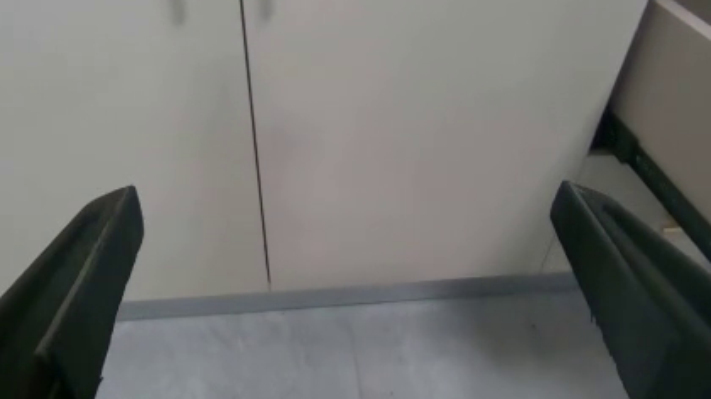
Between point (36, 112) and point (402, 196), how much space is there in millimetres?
445

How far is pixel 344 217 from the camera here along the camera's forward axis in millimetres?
746

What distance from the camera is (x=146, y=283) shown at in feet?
2.533

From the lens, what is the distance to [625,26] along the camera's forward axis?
61.7 cm

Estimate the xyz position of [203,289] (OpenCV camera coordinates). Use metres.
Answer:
(-0.227, 0.135, 0.806)

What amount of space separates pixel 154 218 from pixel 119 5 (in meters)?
0.277

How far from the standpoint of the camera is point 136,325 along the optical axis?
89.7 centimetres

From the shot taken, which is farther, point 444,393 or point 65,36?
point 444,393

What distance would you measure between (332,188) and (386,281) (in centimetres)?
21.4

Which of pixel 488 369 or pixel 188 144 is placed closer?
pixel 188 144

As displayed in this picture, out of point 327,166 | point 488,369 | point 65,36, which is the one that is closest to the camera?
point 65,36

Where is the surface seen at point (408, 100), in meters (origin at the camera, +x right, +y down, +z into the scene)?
(0.059, -0.112, 0.637)

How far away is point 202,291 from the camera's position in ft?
2.653

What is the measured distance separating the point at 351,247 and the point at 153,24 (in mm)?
402

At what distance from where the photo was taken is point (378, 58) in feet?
1.952

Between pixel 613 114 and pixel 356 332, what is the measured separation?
499 mm

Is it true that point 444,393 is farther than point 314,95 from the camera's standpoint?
Yes

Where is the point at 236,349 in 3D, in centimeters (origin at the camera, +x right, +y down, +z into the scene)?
(-19.6, 24.5, 88.2)

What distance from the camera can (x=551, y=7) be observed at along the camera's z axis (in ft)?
1.932

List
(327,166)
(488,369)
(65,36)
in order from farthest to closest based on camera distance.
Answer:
1. (488,369)
2. (327,166)
3. (65,36)

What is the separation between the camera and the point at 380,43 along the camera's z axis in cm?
58.3

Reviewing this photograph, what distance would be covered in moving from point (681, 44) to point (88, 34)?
1.934 feet

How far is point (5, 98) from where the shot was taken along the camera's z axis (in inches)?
21.69
